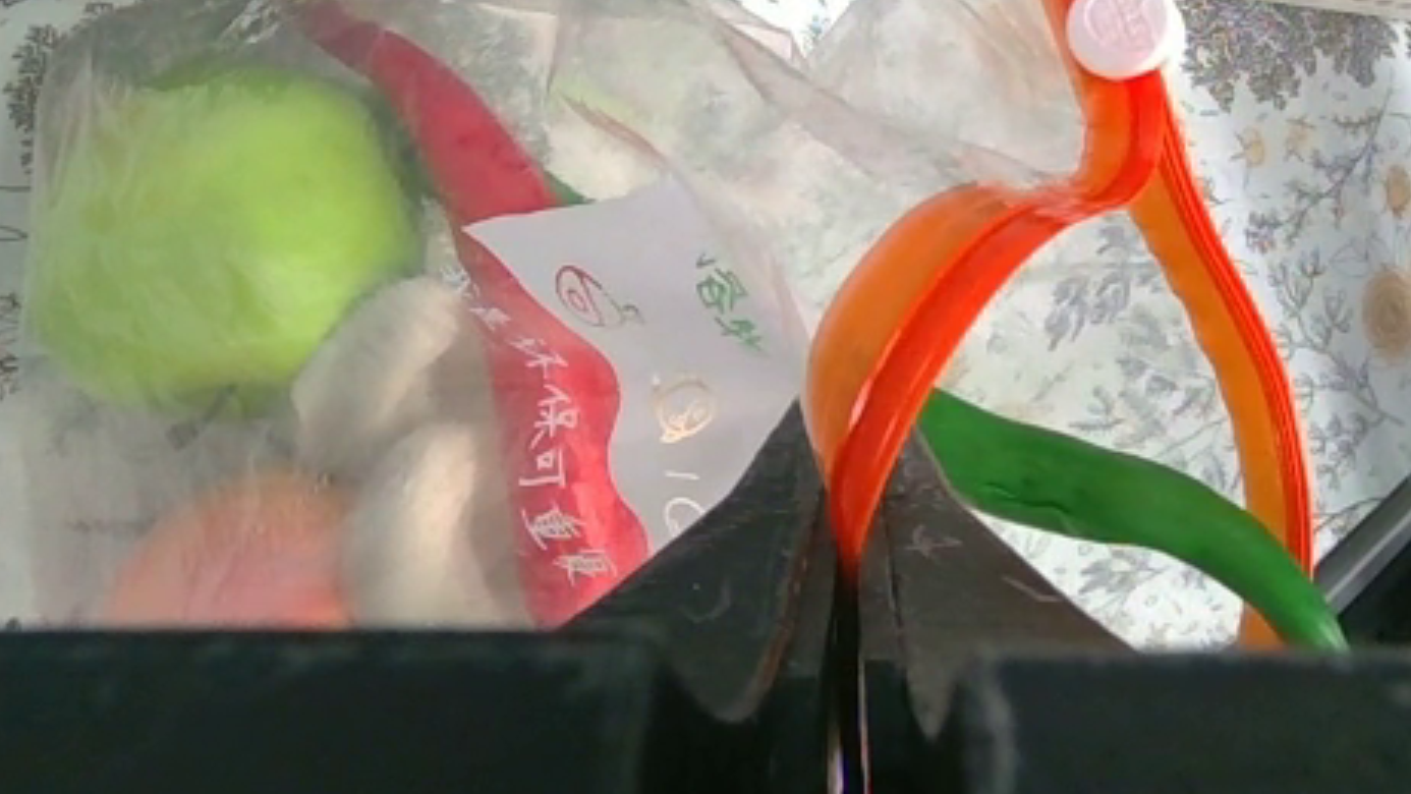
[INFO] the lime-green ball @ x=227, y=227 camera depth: 0.257 meters
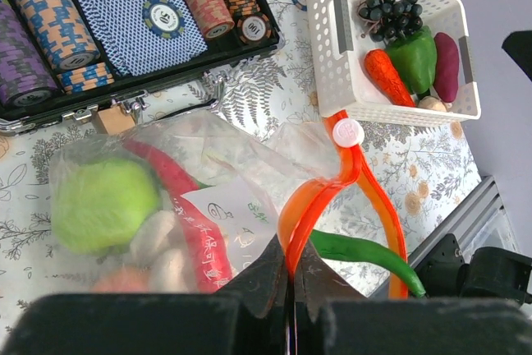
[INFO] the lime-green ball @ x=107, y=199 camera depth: 0.257 meters
